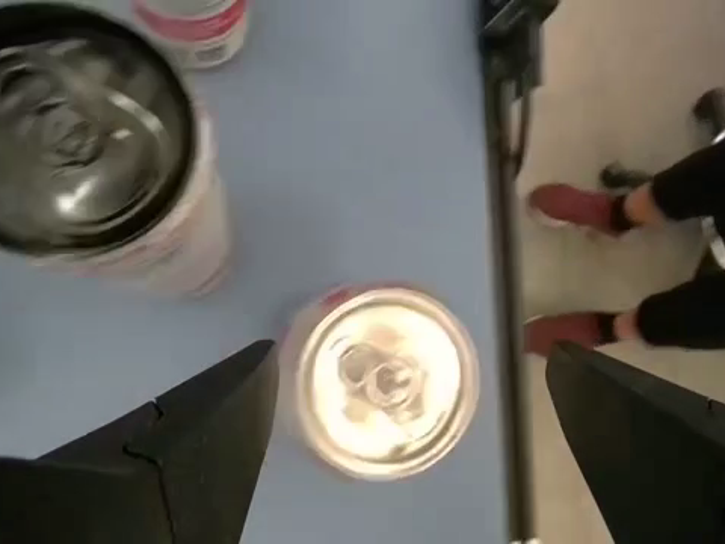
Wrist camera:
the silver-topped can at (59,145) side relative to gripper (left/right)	left
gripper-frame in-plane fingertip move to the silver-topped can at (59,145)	left by 7.5 cm, up by 4.7 cm
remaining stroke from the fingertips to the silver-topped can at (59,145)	0.8 cm
